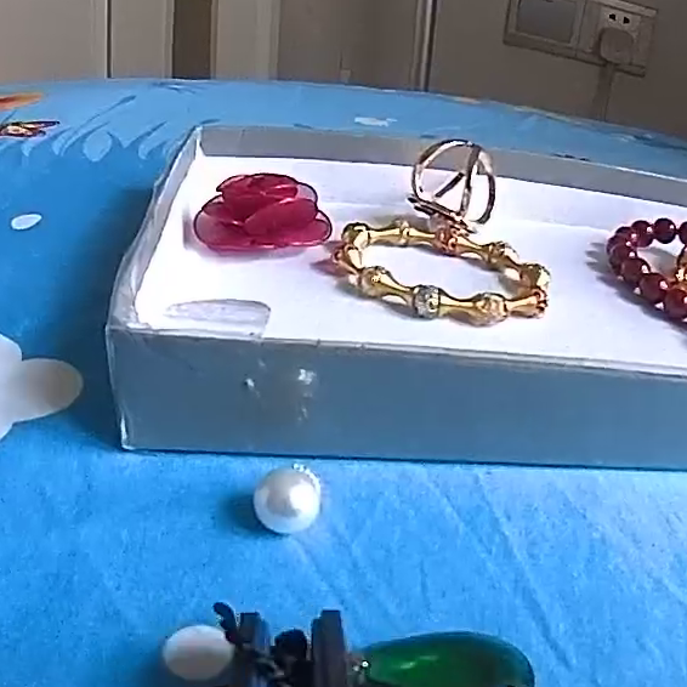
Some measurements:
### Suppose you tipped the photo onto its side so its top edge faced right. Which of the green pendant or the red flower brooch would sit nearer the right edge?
the red flower brooch

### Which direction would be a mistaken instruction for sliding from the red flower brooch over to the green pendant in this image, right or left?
left

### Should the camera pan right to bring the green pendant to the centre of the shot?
yes

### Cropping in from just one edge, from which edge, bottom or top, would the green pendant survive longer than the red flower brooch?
top

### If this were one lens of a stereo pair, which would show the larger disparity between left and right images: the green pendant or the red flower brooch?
the green pendant

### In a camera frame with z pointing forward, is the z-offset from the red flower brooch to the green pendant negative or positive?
negative

